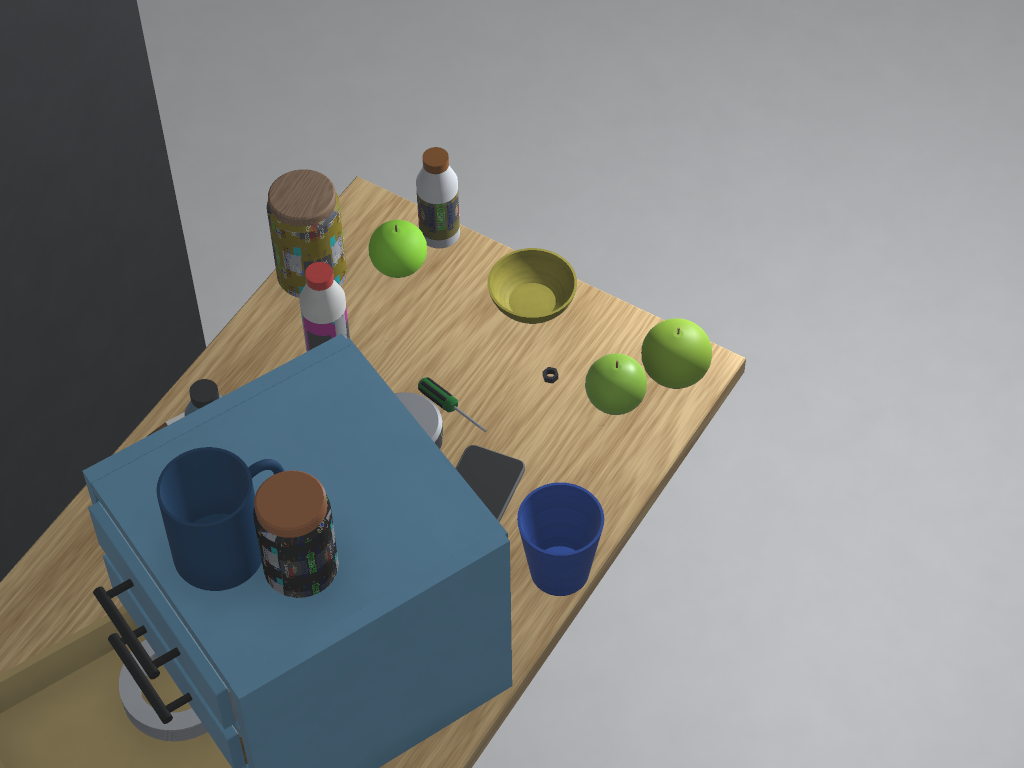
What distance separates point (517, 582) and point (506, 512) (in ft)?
0.291

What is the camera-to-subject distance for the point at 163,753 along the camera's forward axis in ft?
7.041

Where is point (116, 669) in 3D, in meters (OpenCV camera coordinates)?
(-0.402, 0.290, 2.203)

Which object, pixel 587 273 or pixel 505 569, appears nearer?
pixel 505 569

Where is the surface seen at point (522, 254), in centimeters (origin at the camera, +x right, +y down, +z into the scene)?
(1.2, -15.0, 250.7)

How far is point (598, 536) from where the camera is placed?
7.206 feet

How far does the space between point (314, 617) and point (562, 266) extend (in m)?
0.698

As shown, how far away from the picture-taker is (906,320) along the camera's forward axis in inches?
138.13

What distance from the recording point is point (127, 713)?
7.084ft

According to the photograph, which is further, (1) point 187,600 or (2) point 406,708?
(2) point 406,708

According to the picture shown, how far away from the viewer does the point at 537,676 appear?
3.127 metres

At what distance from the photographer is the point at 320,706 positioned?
6.537ft

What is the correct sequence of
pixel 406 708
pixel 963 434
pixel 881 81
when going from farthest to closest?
pixel 881 81
pixel 963 434
pixel 406 708

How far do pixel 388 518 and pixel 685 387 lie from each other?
0.526 m

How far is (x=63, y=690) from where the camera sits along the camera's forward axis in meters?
2.189

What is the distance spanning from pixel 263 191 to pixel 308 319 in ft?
4.403

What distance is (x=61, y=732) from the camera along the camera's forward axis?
216.1 cm
